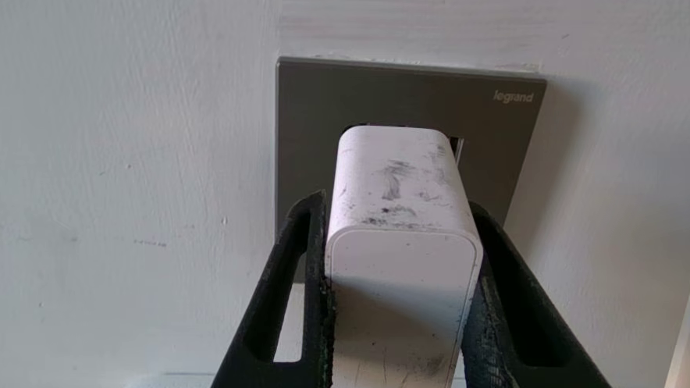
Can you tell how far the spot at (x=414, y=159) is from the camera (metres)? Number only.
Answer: 0.116
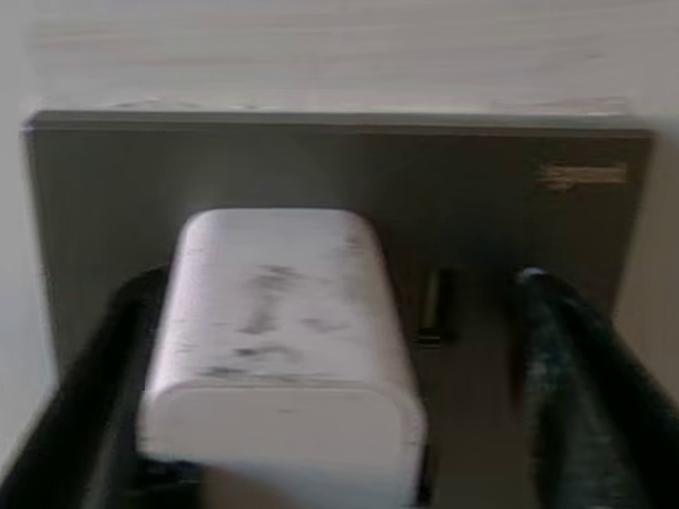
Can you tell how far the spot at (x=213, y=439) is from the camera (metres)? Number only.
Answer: 0.089
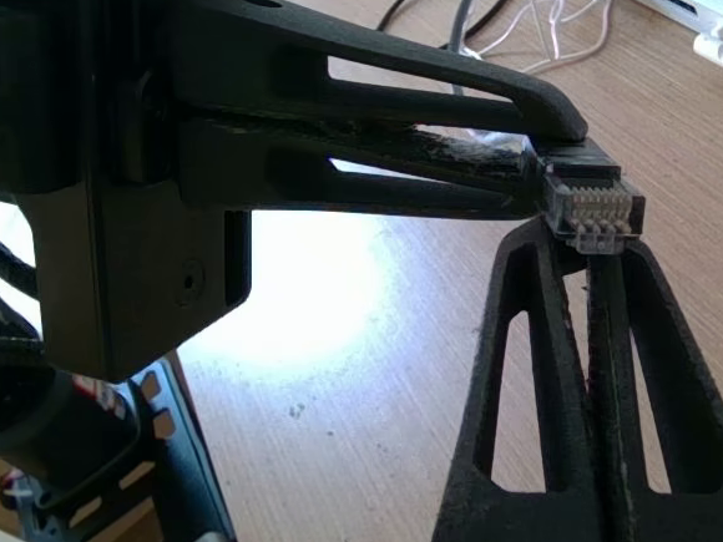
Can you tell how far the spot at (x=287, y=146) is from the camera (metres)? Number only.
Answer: 0.152
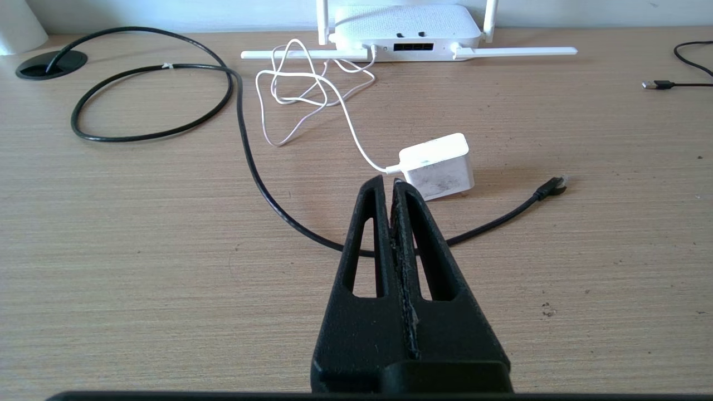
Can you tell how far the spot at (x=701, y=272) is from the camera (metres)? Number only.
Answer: 0.281
